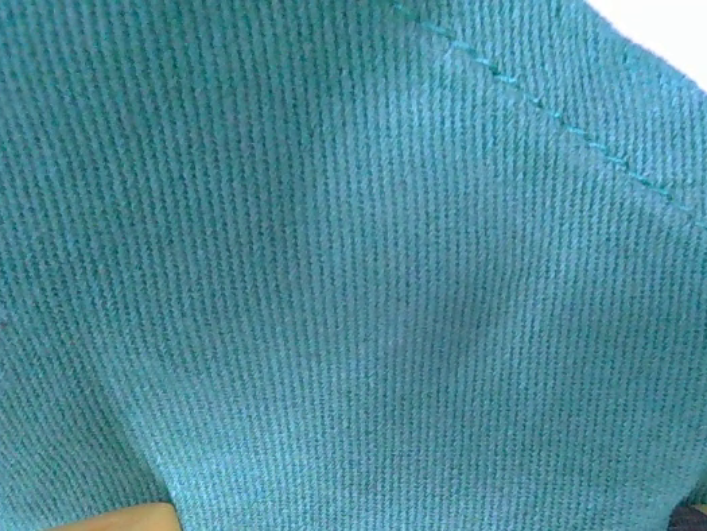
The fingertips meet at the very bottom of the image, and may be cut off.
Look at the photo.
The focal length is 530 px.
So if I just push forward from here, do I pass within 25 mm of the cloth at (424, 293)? No.
